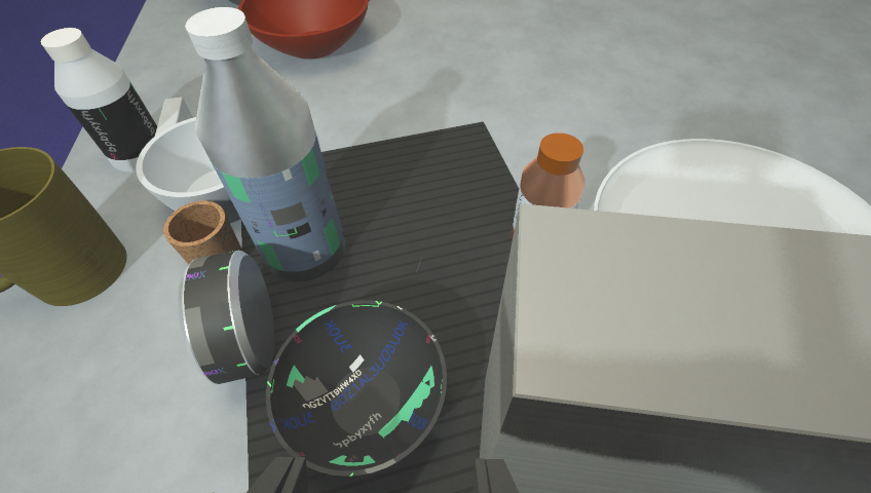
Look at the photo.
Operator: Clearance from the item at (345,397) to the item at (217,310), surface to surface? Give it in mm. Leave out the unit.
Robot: 10
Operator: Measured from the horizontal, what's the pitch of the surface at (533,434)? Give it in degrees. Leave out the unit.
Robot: 90
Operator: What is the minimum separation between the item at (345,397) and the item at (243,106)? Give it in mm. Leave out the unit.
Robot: 59
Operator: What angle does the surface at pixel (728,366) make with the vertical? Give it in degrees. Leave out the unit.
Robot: 90
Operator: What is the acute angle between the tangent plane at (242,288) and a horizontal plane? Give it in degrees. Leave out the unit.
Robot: 89
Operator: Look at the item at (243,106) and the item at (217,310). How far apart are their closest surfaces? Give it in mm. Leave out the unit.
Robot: 14
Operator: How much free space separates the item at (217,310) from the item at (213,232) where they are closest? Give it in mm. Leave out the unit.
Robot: 24
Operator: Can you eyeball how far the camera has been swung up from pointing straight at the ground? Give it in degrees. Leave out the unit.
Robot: 37
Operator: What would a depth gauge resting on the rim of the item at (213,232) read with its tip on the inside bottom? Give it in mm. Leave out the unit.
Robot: 42
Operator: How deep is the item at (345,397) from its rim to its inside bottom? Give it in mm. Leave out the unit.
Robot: 40
